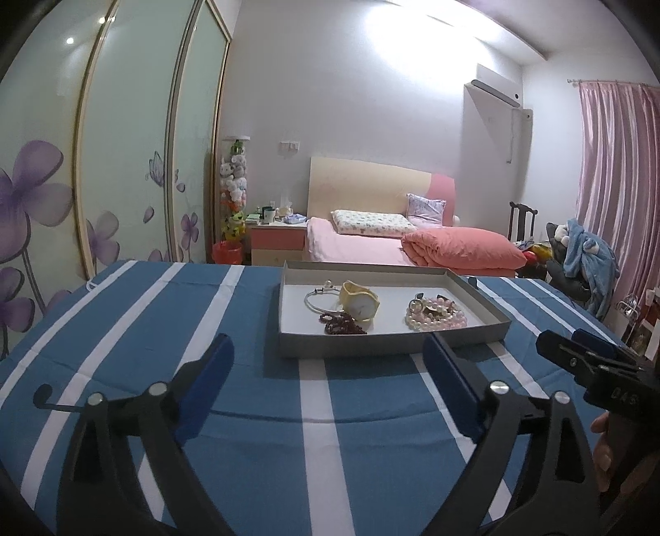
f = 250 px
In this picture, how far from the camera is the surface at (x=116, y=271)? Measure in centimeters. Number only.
38.3

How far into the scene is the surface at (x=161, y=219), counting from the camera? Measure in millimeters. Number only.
1203

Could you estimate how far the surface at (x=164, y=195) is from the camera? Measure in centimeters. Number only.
119.6

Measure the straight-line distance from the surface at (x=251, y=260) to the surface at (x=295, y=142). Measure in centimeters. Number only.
108.4

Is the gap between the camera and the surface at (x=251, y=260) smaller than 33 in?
no

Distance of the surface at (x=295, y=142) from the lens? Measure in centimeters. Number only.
197.8

